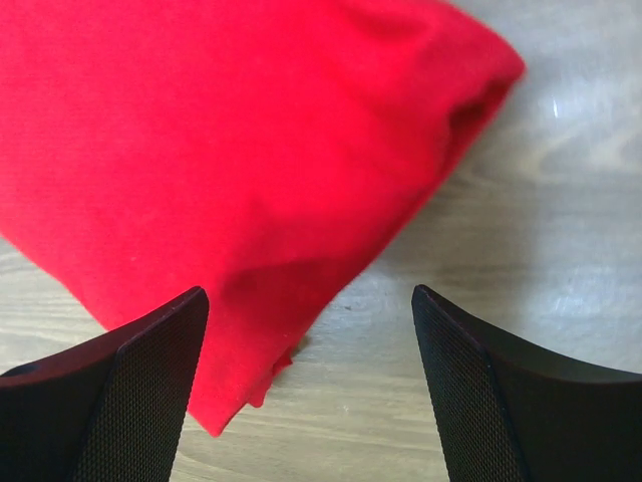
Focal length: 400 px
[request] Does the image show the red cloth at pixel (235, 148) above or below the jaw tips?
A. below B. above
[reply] B.
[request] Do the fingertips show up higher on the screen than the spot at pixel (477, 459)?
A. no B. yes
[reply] B.
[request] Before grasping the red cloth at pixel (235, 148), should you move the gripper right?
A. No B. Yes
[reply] A.
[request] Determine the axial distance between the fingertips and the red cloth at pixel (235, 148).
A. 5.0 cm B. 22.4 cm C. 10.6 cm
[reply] A.
